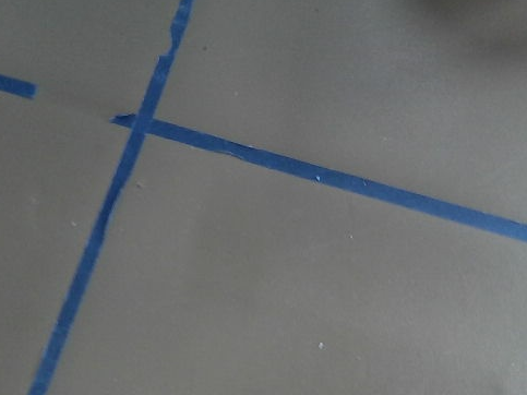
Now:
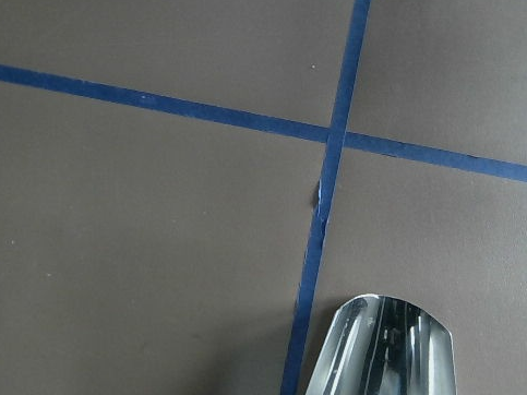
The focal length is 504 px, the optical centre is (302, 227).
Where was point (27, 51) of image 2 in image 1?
[472, 189]
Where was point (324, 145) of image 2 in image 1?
out of view
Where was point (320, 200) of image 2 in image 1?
out of view
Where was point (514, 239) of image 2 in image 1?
out of view
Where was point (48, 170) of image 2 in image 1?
[489, 320]
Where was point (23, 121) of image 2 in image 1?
[464, 263]
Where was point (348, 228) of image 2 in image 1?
out of view
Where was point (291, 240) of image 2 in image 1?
out of view
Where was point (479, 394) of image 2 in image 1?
out of view
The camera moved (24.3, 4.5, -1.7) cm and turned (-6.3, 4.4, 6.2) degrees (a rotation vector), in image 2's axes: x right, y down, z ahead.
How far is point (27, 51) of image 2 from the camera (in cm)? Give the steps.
Match in image 1: (472, 189)
Lens distortion: small
Without the rotation = (472, 189) rotated by (6.3, -4.4, -6.2) degrees = (424, 118)
Disparity in x = 424 - 27 = 397 px
Pixels from centre = 424 - 302 = 122 px
Depth = (focal length * move right - pixels from centre * move ahead) / disparity = (504 * 24.3 - 122 * (-1.7)) / 397 = (12247.2 - (-207.4)) / 397 = 12454.6 / 397 = 31.4 cm
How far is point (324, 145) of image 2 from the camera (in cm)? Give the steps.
Match in image 1: out of view, so can't triangulate
Estimated depth ≈ 31.8 cm
